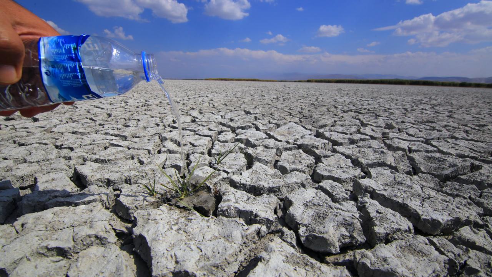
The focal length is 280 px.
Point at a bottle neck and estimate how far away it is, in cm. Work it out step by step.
Location: (149, 67)
Edges: (144, 51), (153, 79)
Size in the image = √((153 - 144)² + (79 - 51)²) = 29 px
Physical size ≈ 3.4 cm
Distance from the camera = focal length · physical size / size in the image = 280 · 3.4 / 29 = 32.8 cm
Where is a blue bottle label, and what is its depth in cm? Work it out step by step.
Location: (64, 68)
Edges: (54, 36), (73, 100)
Size in the image = √((73 - 54)² + (100 - 36)²) = 67 px
Physical size ≈ 6.5 cm
Distance from the camera = focal length · physical size / size in the image = 280 · 6.5 / 67 = 27.2 cm
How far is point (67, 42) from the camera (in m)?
0.28
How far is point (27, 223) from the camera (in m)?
0.29
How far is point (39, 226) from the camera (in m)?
0.29
